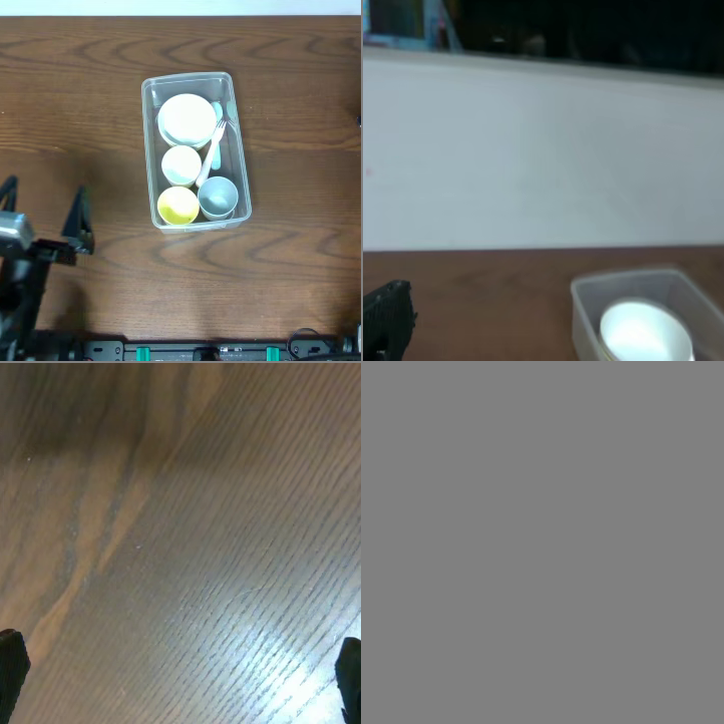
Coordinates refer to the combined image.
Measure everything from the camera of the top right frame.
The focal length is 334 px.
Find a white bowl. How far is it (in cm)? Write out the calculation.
Pixel: (642, 330)
Edges: (600, 330), (687, 330)
Span in pixels = 687 - 600 = 87 px
Actual span ≈ 11.6 cm
Depth = focal length × actual span / span in pixels = 334 × 11.6 / 87 = 44.5 cm
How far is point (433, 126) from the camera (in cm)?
57.1
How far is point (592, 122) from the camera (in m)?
0.620
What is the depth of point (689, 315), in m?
0.480
